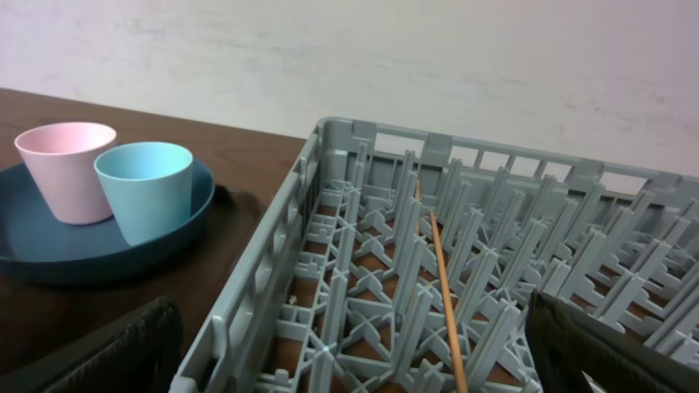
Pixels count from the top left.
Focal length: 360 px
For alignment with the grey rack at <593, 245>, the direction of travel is right.
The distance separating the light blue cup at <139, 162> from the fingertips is 0.31 metres.
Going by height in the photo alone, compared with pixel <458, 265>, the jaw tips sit lower.
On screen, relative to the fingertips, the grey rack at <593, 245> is higher.
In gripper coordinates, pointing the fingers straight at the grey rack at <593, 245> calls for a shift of 0.22 metres right and 0.10 metres down.
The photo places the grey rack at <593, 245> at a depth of 0.31 metres.
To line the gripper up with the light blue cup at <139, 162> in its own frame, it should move 0.20 metres left and 0.04 metres down.
